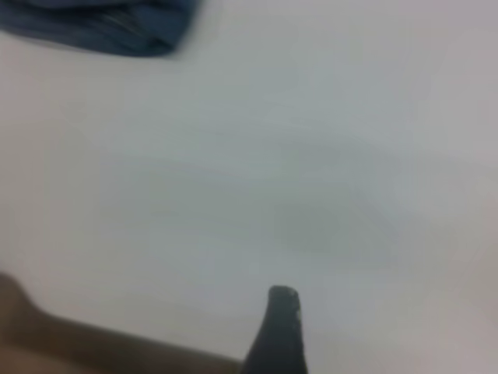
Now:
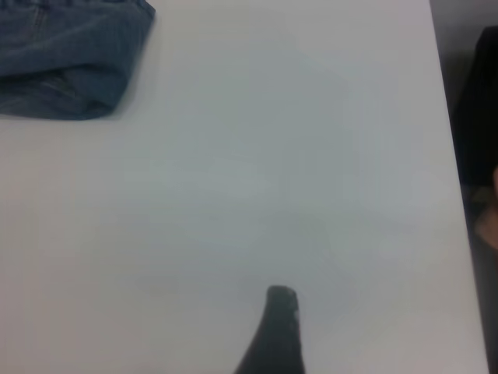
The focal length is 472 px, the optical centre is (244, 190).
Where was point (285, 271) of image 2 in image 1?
[329, 230]
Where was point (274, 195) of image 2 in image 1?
[326, 153]
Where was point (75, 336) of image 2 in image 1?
[126, 268]
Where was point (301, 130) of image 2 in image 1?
[362, 87]
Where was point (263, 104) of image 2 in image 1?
[326, 56]
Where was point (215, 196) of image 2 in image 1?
[267, 148]
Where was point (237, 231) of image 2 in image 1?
[286, 185]
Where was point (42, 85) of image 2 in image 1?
[106, 18]
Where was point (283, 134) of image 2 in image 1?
[343, 90]
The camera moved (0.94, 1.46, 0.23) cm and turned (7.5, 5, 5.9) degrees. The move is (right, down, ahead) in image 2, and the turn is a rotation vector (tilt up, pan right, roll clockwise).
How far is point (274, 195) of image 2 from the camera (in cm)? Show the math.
In image 1: (326, 153)
Lens distortion: small
Without the rotation = (326, 153) rotated by (-7.5, -5, -5.9) degrees = (283, 209)
Parallax in y = 209 − 195 = 14 px
Pixels from centre = 209 − 190 = 19 px
Depth = (focal length × move down − pixels from centre × move ahead) ÷ parallax = (472 × 1.46 − 19 × 0.23) ÷ 14 = (689.12 − 4.37) ÷ 14 = 684.75 ÷ 14 = 48.9 cm
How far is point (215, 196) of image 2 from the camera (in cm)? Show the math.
In image 1: (267, 148)
Lens distortion: small
Without the rotation = (267, 148) rotated by (-7.5, -5, -5.9) degrees = (225, 210)
Parallax in y = 210 − 196 = 14 px
Pixels from centre = 210 − 190 = 20 px
Depth = (focal length × move down − pixels from centre × move ahead) ÷ parallax = (472 × 1.46 − 20 × 0.23) ÷ 14 = (689.12 − 4.6) ÷ 14 = 684.52 ÷ 14 = 48.9 cm
